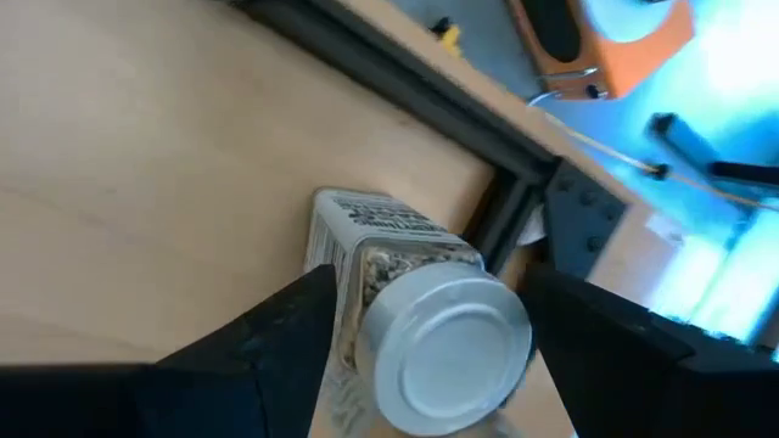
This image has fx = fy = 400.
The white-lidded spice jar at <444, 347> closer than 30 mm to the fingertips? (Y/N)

Y.

